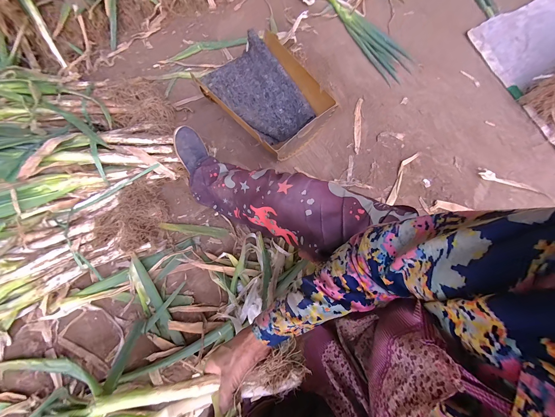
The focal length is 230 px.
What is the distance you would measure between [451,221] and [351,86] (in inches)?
34.22

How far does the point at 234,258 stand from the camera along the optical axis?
2.281ft

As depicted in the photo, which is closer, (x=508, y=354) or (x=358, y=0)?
(x=508, y=354)

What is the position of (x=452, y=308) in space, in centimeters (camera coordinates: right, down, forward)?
(13.4, 7.6, 17.8)

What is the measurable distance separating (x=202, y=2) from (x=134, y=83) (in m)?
0.53

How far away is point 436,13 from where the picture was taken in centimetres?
101.9

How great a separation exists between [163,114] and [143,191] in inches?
10.39

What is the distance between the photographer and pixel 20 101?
67.7 centimetres

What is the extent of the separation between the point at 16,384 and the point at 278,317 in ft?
2.64

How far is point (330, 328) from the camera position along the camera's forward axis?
381mm

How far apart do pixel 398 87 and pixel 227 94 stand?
669mm

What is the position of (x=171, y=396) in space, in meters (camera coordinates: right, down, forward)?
(-0.162, 0.288, 0.359)

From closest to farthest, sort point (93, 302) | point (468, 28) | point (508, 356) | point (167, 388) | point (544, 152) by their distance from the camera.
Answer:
point (508, 356) → point (167, 388) → point (93, 302) → point (544, 152) → point (468, 28)

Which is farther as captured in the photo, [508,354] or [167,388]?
[167,388]

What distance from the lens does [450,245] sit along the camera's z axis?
7.65 inches

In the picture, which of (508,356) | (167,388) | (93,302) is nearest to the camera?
(508,356)

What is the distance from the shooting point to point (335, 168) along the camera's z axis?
0.82m

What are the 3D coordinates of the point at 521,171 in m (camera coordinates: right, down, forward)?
(0.849, -0.128, 0.816)

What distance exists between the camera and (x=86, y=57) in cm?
91.6

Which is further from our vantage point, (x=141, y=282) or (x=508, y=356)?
(x=141, y=282)

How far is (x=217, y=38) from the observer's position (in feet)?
3.17

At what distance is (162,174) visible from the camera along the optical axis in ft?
2.34

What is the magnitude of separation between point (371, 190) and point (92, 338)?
3.125 ft
